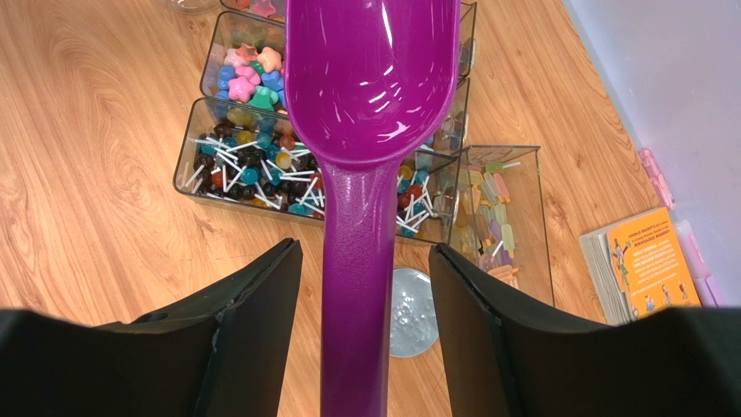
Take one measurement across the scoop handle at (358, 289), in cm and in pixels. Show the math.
Actual span ≈ 2.2 cm
Opposite edges: (322, 289), (390, 290)
Apparent span = √((390 - 322)² + (290 - 289)²) = 68 px
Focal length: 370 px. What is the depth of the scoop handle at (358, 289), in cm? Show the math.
Distance = focal length · actual span / apparent span = 370 · 2.2 / 68 = 12.0 cm
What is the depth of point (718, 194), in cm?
44.0
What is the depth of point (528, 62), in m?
0.451
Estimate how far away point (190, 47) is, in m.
0.353
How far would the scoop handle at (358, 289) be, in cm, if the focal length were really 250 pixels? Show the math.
Distance = focal length · actual span / apparent span = 250 · 2.2 / 68 = 8.1 cm
